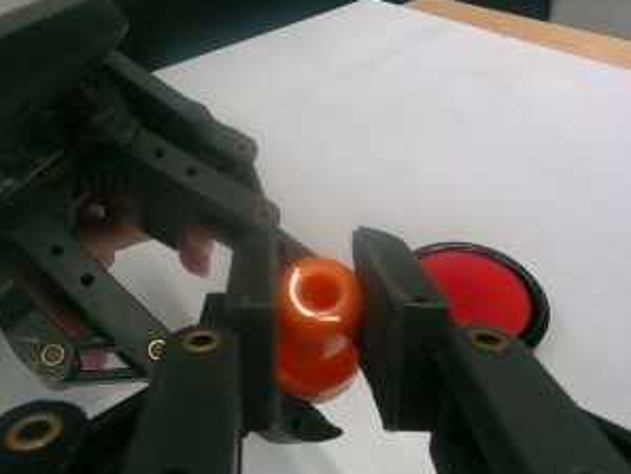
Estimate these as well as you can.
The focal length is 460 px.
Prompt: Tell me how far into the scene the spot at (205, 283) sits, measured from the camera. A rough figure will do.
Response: about 10 inches

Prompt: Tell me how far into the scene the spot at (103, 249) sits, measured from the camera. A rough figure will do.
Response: about 6 inches

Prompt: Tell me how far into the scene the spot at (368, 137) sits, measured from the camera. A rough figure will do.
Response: about 13 inches

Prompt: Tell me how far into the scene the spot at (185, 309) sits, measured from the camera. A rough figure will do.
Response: about 9 inches

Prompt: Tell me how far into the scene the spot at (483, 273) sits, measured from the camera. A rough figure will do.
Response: about 9 inches

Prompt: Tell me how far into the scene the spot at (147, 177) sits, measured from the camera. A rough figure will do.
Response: about 5 inches

